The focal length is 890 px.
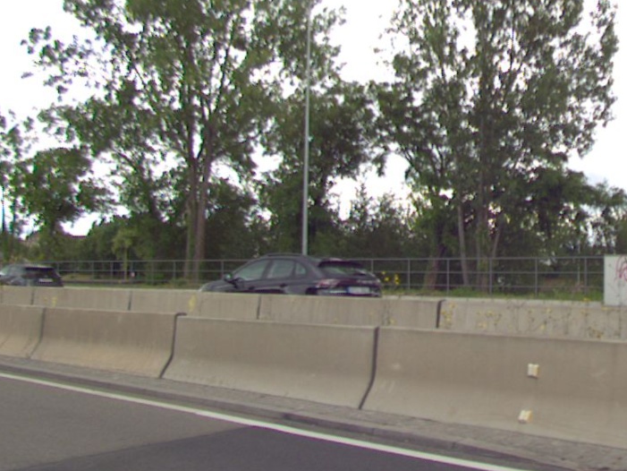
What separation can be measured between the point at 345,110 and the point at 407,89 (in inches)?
188

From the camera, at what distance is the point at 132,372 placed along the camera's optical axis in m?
10.7

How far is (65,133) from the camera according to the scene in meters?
53.2

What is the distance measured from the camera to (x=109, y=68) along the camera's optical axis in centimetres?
5004

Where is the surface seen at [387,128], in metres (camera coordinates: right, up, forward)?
(3.31, 4.57, 39.23)

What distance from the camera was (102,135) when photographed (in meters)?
50.8

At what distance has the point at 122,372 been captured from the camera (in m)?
10.7

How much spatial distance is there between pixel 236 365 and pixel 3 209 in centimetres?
6057

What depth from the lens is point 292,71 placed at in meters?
53.0

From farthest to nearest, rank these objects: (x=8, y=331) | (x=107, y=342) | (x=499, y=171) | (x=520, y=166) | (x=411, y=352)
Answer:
(x=520, y=166)
(x=499, y=171)
(x=8, y=331)
(x=107, y=342)
(x=411, y=352)

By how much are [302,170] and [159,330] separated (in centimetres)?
3128

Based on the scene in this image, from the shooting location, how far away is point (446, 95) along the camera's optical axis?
34171mm

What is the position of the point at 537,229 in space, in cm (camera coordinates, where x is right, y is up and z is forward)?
(988, 25, 3860)

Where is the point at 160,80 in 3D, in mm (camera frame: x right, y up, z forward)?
(-7029, 7199, 45064)

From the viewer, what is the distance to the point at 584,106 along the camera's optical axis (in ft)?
117

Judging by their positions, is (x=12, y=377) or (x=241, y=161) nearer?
(x=12, y=377)

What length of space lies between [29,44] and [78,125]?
16.7 ft

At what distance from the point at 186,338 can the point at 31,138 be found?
2425 inches

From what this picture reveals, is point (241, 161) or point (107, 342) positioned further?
point (241, 161)

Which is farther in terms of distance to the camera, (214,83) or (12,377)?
(214,83)

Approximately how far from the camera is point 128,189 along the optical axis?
5185 cm

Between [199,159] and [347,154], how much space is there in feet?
34.5

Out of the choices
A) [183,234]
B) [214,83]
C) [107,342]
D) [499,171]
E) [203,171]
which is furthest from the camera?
[183,234]
